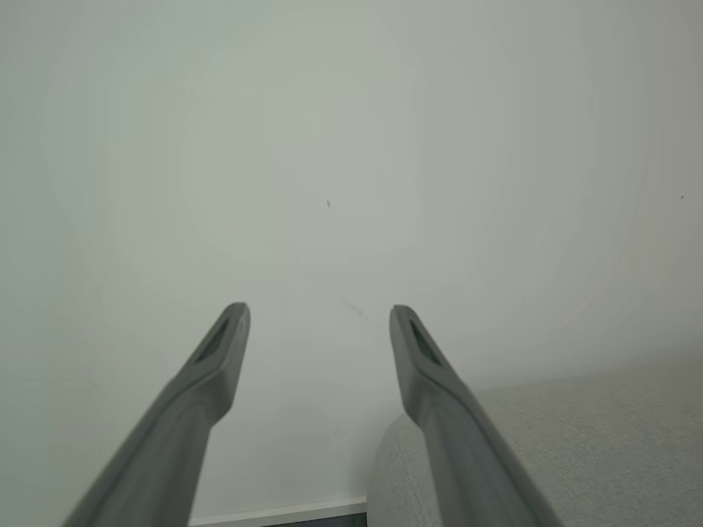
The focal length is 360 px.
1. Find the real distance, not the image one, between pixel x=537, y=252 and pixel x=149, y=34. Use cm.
61.9cm
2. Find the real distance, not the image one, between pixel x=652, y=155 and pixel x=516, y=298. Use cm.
28.4cm
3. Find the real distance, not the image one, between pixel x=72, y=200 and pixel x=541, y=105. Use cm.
66.5cm
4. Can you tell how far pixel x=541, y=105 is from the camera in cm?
52.0cm
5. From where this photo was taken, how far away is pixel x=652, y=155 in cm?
55.3cm
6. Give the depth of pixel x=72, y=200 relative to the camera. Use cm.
46.9cm
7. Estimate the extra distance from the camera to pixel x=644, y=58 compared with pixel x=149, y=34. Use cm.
7.4cm
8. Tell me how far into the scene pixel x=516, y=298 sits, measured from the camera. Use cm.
57.8cm
